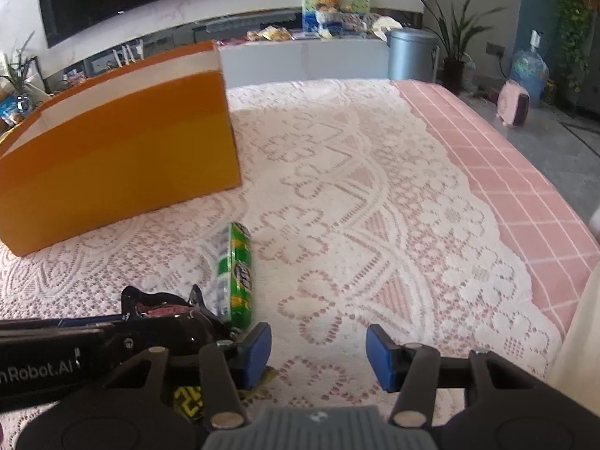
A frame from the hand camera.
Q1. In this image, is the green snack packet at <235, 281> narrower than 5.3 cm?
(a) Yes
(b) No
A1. (a) Yes

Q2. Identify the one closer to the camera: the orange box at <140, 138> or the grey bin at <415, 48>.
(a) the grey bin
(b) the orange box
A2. (b) the orange box

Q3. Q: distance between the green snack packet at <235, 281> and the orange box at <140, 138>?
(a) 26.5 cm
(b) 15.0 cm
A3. (b) 15.0 cm

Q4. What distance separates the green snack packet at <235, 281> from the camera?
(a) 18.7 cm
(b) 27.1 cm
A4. (a) 18.7 cm

